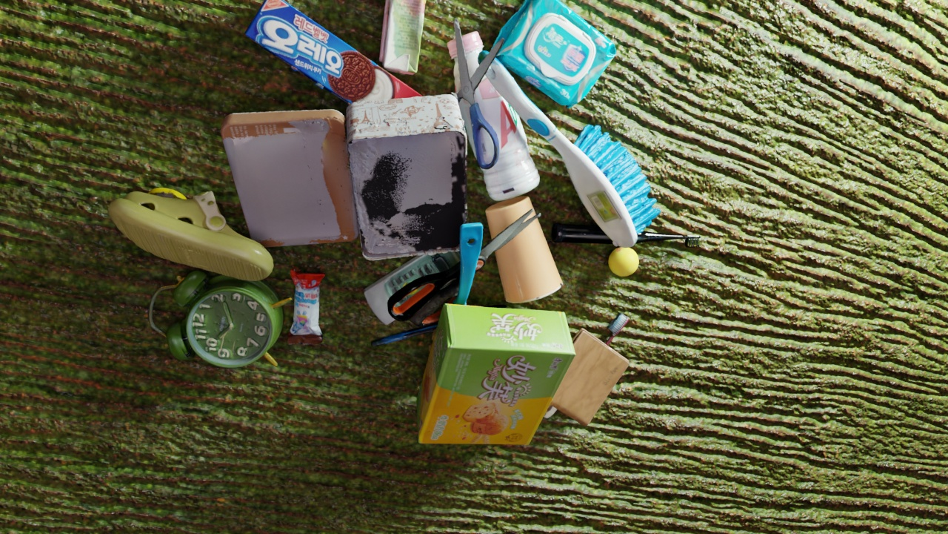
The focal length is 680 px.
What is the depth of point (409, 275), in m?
0.88
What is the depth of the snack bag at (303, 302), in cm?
86.3
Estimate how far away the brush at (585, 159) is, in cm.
83.2
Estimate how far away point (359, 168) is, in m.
0.74
